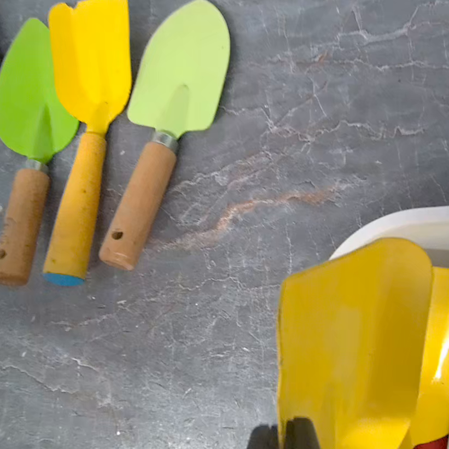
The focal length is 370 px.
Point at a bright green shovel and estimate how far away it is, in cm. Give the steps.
Position in the image: (34, 122)
Edges: (33, 257), (38, 20)
Size in pixels = √((38 − 33)² + (257 − 20)²) = 237 px
Physical size ≈ 18.1 cm
Distance = focal length × physical size / size in pixels = 370 × 18.1 / 237 = 28.3 cm
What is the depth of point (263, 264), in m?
0.237
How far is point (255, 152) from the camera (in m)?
0.250
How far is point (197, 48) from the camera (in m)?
0.269
